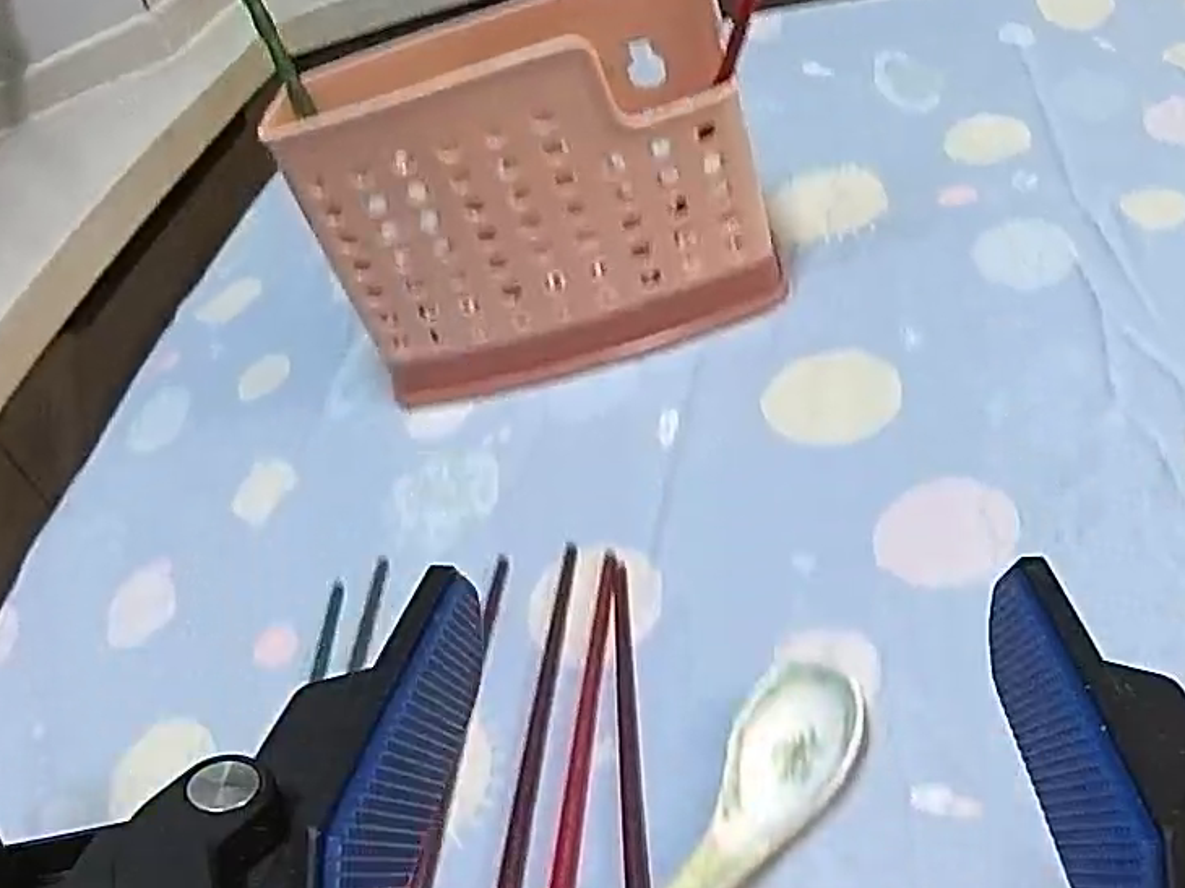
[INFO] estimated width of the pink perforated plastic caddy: 0.180 metres
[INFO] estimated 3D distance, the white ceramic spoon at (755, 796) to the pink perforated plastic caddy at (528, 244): 0.232 metres
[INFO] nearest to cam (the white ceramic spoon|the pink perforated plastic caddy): the white ceramic spoon
